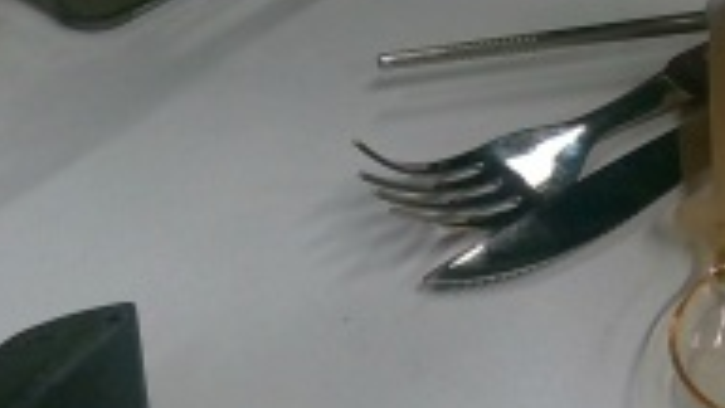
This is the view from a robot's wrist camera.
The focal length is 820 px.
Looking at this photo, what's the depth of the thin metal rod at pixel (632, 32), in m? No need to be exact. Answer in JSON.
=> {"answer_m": 0.23}
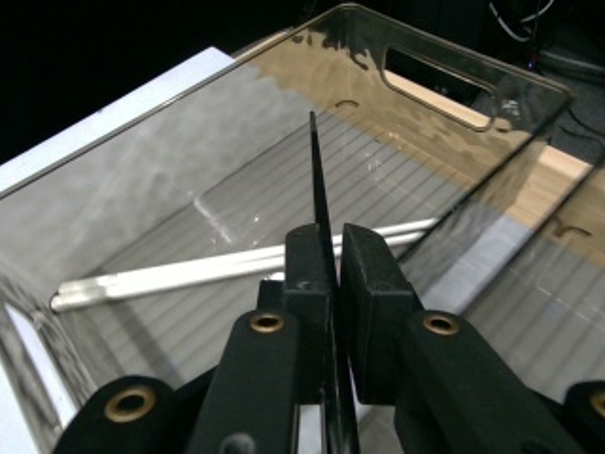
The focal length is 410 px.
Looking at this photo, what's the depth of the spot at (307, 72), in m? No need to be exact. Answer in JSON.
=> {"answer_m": 0.28}
